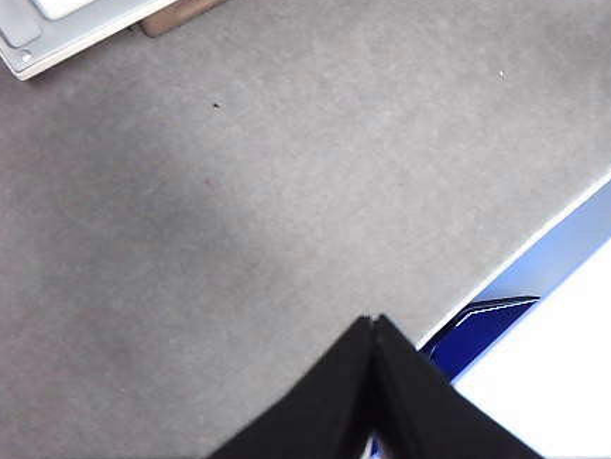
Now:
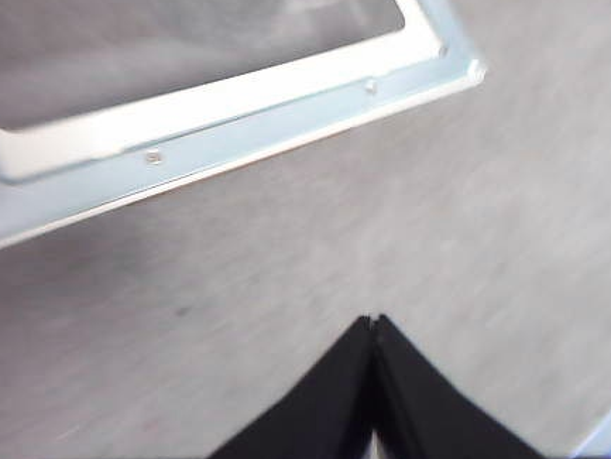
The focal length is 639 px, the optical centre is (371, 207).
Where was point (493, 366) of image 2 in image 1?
[502, 113]
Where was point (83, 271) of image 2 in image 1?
[136, 90]
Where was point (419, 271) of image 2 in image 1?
[417, 48]
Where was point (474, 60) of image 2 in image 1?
out of view
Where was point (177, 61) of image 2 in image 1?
out of view
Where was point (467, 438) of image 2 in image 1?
on the gripper
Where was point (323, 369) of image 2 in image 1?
on the gripper
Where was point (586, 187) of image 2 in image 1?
out of view
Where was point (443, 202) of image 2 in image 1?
out of view
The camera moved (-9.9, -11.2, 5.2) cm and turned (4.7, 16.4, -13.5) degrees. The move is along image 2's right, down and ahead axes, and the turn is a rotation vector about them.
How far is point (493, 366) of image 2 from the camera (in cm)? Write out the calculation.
Same point in image 1: (502, 113)
Lens distortion: small
Without the rotation = (502, 113) rotated by (-4.7, -16.4, 13.5) degrees = (330, 178)
Parallax in y = 178 - 366 = -188 px
Pixels from centre = 178 - 207 = -29 px
Depth = (focal length * move down - pixels from centre * move ahead) / parallax = (639 * (-11.2) - (-29) * 5.2) / (-188) = (-7156.8 - (-150.8)) / (-188) = -7006 / (-188) = 37.3 cm
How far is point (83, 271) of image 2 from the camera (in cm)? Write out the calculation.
Same point in image 1: (136, 90)
Lens distortion: small
Without the rotation = (136, 90) rotated by (-4.7, -16.4, 13.5) degrees = (-60, 47)
Parallax in y = 47 - 271 = -224 px
Pixels from centre = 47 - 207 = -160 px
Depth = (focal length * move down - pixels from centre * move ahead) / parallax = (639 * (-11.2) - (-160) * 5.2) / (-224) = (-7156.8 - (-832)) / (-224) = -6324.8 / (-224) = 28.2 cm
